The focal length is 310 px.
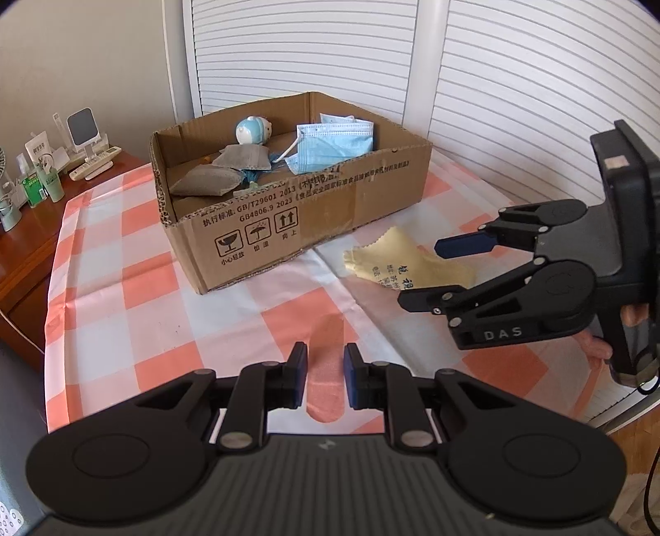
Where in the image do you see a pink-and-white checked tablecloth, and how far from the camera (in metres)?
(124,289), 0.242 metres

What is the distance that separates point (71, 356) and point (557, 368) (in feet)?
1.35

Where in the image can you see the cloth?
[392, 258]

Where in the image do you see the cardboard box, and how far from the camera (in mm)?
(289,215), 236 mm

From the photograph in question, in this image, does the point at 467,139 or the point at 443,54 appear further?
the point at 467,139

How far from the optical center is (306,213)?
0.24 metres

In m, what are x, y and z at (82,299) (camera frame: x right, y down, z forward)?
(-0.236, 0.021, 0.228)

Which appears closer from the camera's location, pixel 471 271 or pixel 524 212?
pixel 524 212

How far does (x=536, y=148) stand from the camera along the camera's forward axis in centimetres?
37.5

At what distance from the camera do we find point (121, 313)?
22.4 cm

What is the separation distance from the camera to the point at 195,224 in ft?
0.63

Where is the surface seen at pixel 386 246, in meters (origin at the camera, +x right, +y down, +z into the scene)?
(0.048, -0.024, 0.245)

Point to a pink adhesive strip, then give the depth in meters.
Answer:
(327, 396), 0.139 meters

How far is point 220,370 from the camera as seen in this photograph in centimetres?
20.1

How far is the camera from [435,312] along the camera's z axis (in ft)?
0.61

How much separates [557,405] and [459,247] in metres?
0.16

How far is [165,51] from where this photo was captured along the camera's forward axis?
2.199ft

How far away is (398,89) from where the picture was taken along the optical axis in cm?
49.2

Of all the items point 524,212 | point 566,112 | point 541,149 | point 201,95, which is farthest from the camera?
point 201,95

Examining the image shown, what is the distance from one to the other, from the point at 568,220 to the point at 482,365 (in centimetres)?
12.3

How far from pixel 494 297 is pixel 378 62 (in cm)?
52.5
